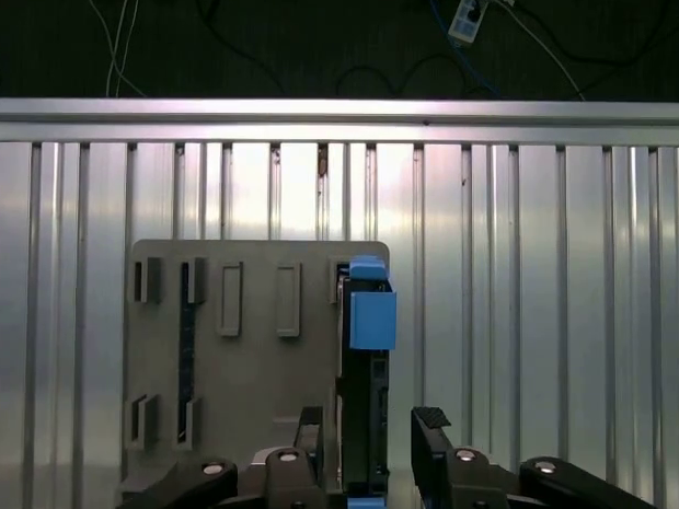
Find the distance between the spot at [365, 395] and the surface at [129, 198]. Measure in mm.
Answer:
272 millimeters.
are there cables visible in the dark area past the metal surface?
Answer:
Yes, several thin ones
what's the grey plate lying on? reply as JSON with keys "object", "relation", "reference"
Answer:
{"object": "grey plate", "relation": "on", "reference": "ribbed metal surface"}
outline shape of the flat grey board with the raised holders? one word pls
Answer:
Rectangular
